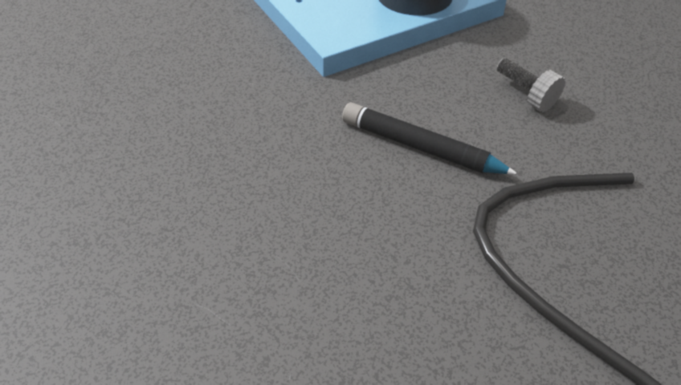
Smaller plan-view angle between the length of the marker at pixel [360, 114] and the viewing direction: 62 degrees
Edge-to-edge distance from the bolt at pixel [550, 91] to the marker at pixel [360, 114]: 53 mm
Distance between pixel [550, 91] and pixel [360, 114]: 114 mm
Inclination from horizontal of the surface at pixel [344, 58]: 90 degrees
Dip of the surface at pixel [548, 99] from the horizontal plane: 90 degrees
